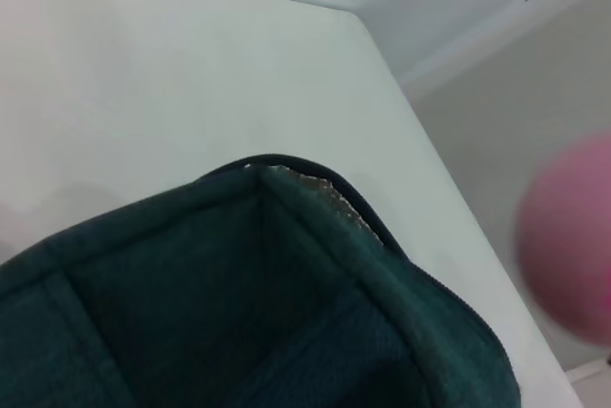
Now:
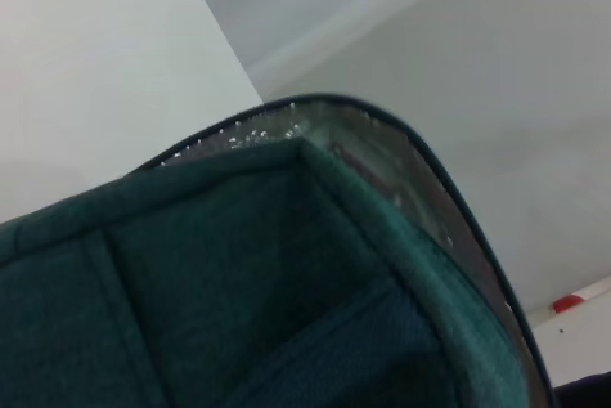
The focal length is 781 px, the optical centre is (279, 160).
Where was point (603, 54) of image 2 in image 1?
out of view
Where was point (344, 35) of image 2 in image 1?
[499, 39]
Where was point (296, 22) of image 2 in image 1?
[451, 32]
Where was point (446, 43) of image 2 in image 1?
[606, 43]
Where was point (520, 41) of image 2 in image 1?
out of view
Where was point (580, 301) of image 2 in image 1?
out of view
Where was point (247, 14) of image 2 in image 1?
[404, 31]
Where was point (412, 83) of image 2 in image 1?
[569, 83]
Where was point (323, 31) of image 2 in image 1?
[478, 37]
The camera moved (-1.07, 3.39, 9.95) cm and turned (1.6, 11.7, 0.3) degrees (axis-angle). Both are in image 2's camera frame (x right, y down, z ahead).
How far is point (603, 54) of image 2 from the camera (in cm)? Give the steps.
In image 1: out of view, so can't triangulate
Estimated depth ≈ 120.9 cm
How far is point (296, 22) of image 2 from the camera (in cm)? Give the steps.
In image 1: (451, 32)
Lens distortion: small
Without the rotation = (451, 32) rotated by (-1.6, -11.7, -0.3) degrees = (288, 57)
Shift in y = 57 − 22 = 35 px
Pixels from centre = 57 − 160 = -103 px
Depth = (focal length × move down − pixels from centre × move ahead) ÷ shift = (781 × 3.39 − (-103) × 9.95) ÷ 35 = (2647.59 − (-1024.85)) ÷ 35 = 3672.44 ÷ 35 = 104.9 cm
